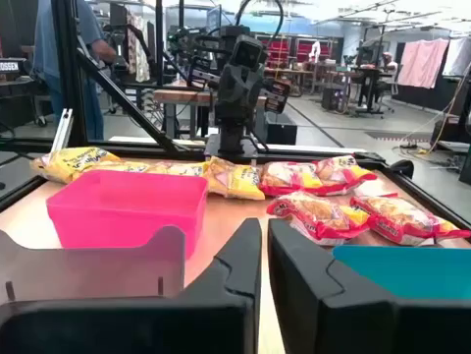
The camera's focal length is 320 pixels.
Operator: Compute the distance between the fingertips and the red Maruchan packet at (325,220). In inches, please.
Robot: 13.3 inches
